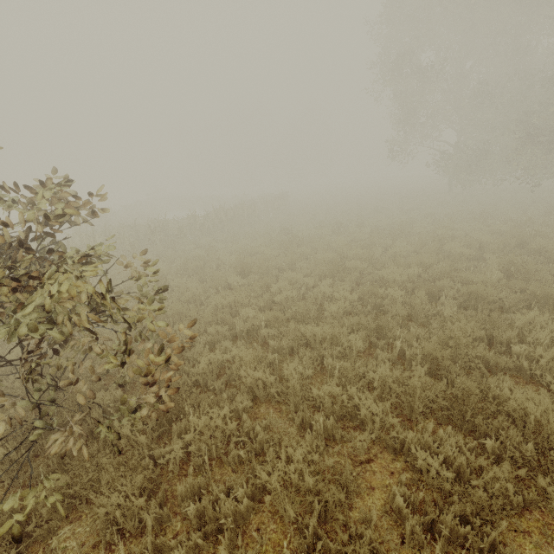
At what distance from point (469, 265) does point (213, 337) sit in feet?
26.0

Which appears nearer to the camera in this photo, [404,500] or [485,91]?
[404,500]

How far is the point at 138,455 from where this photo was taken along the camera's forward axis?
3428 millimetres

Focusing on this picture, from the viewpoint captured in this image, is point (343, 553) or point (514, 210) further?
point (514, 210)

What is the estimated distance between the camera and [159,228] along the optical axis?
1578 cm

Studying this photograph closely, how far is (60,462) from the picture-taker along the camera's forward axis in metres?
3.53

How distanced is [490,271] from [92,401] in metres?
9.68

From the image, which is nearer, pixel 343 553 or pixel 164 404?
pixel 343 553

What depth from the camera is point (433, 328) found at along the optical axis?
5.73m

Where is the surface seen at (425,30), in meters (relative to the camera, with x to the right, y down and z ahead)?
(10.28, -17.06, 19.19)

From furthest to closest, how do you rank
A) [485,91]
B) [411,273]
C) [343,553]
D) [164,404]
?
1. [485,91]
2. [411,273]
3. [164,404]
4. [343,553]

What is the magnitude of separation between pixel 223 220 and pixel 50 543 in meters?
15.8

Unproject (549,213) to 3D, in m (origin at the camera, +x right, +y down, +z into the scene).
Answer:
(13.09, -3.06, 13.32)

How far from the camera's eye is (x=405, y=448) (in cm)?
334

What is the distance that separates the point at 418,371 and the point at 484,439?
3.32 ft

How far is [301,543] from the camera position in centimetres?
273

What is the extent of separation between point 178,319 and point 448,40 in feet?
88.4

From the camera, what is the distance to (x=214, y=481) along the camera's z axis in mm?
3373

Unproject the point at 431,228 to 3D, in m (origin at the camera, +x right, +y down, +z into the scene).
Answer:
(7.30, -2.27, 13.09)

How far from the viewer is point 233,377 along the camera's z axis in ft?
16.0

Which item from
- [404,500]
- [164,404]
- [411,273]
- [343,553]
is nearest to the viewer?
[343,553]
